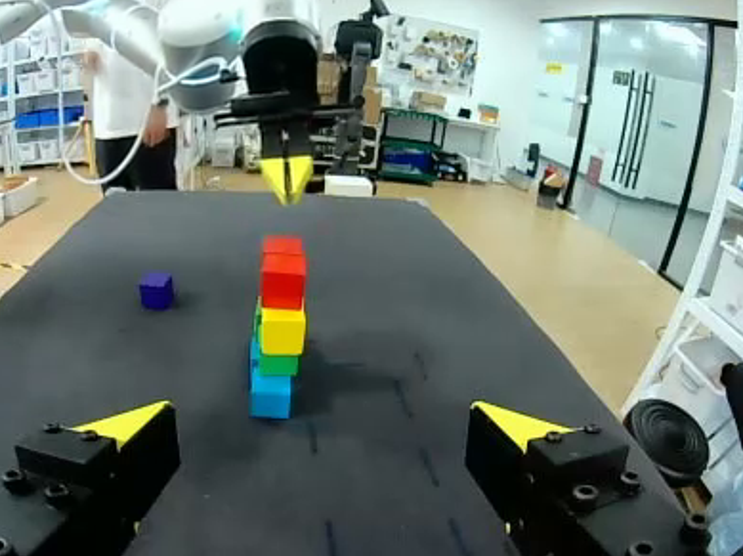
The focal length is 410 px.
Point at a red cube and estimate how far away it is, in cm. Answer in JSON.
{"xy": [283, 272], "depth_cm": 27.7}
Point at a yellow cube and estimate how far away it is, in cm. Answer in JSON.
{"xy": [283, 327], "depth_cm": 28.0}
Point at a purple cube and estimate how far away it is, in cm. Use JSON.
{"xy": [157, 289], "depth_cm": 40.7}
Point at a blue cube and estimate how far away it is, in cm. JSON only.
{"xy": [272, 390], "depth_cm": 29.4}
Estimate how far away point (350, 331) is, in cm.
42.6
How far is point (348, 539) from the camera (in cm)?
21.4
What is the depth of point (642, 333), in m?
1.84
